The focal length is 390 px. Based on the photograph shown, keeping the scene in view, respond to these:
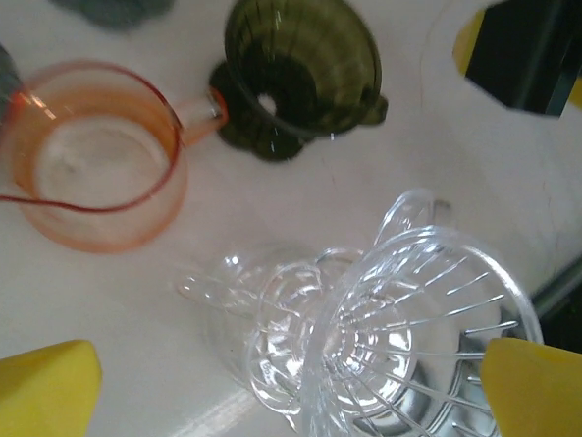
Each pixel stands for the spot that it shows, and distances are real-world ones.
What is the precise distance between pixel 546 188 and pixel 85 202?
46.4 centimetres

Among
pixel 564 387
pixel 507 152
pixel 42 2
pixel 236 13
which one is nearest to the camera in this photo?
pixel 564 387

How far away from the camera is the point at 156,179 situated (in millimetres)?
271

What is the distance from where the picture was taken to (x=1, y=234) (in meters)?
0.230

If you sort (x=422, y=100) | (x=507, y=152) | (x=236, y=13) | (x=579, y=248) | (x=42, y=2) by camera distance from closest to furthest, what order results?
(x=236, y=13), (x=42, y=2), (x=422, y=100), (x=507, y=152), (x=579, y=248)

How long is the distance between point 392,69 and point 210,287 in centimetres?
26.4

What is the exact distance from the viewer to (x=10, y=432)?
0.065m

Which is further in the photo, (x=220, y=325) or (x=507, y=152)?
(x=507, y=152)

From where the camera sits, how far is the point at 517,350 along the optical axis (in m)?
0.083

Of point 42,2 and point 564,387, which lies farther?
point 42,2

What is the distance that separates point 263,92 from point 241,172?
0.223 ft

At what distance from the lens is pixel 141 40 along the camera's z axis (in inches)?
10.95

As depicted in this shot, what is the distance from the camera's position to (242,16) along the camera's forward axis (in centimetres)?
22.9

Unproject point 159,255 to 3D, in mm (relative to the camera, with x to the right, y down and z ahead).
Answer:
(-91, 26, 265)

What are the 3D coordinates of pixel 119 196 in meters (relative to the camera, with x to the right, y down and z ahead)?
(-0.117, -0.015, 0.259)

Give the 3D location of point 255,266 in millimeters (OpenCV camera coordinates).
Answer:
(-27, 36, 292)

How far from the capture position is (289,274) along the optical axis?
19.8cm

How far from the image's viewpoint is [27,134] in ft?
0.698

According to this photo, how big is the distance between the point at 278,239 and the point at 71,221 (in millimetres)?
144

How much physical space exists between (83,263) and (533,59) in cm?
27.7

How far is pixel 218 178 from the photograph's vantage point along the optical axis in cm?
28.9

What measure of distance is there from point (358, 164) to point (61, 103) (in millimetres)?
228

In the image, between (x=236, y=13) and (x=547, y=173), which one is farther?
(x=547, y=173)
